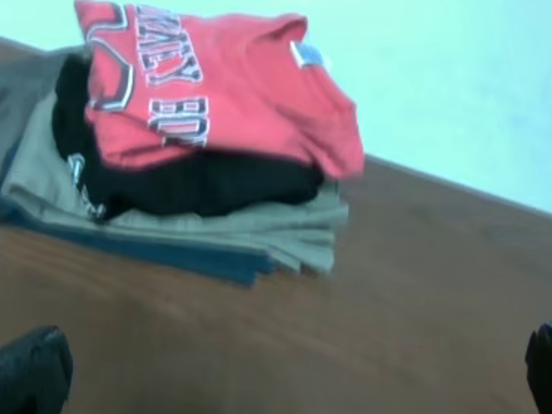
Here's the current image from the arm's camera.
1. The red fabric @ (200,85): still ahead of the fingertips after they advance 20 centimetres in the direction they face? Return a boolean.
True
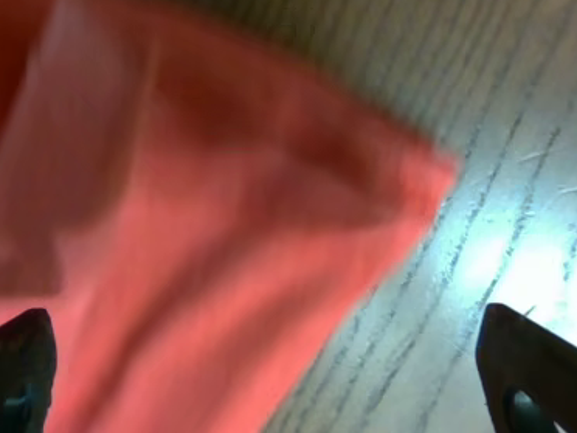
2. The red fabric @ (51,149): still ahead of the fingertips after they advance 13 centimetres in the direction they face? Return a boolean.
False
